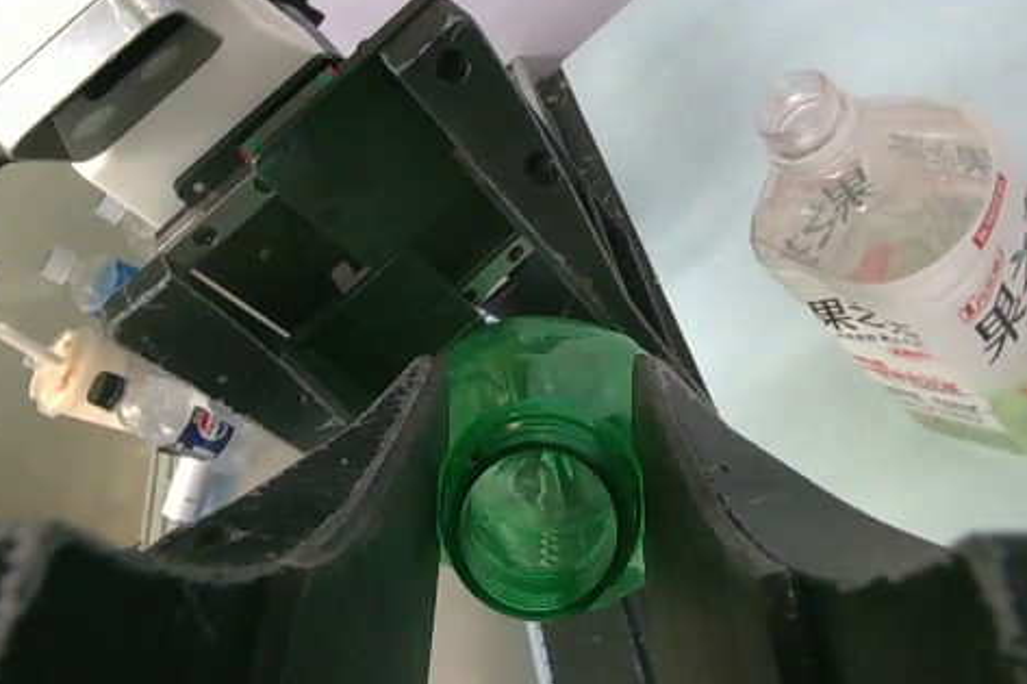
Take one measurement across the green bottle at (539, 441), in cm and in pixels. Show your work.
True size: about 5.6 cm
Edges: (537, 320), (543, 619)
Apparent size = sqrt((543 - 537)^2 + (619 - 320)^2) = 299 px
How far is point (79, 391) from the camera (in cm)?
74.7
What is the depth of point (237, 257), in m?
0.211
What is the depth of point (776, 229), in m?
0.293
